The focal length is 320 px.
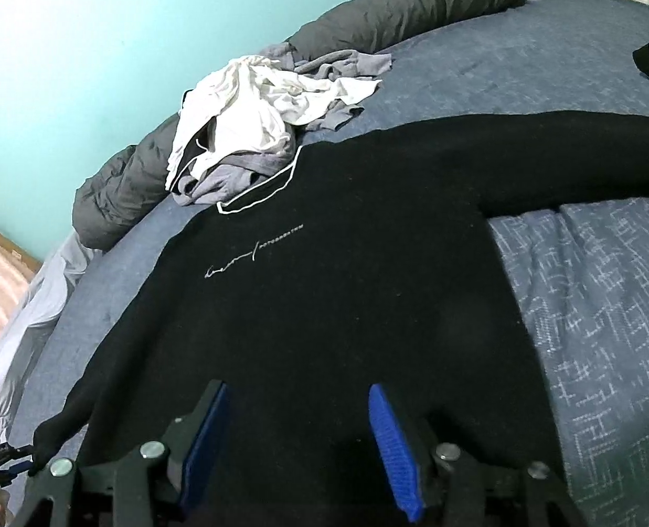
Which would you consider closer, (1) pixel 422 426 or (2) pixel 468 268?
(1) pixel 422 426

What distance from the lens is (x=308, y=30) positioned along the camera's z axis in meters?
0.695

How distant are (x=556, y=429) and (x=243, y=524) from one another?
0.553ft

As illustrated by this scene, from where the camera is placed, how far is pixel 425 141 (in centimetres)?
27.5

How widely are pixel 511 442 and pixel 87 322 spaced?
2.688 ft

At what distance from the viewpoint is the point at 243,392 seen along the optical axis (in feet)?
0.674

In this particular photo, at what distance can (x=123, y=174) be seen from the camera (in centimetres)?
85.9

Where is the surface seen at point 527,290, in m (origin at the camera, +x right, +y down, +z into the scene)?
(0.115, 0.011, 0.157)

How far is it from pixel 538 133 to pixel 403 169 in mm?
122

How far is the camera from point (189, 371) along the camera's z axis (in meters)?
0.250

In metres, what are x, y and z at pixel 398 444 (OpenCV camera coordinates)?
(0.022, 0.051, 0.081)

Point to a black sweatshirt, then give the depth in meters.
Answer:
(327, 272), 0.242 meters

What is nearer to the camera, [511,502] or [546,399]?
[511,502]

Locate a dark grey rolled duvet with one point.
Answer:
[406, 4]

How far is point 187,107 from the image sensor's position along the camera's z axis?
59.3cm

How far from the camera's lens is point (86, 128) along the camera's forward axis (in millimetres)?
1040

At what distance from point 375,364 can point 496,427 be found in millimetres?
76

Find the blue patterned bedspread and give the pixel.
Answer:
[616,314]

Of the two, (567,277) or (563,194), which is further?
(563,194)

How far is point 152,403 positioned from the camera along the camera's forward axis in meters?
0.245
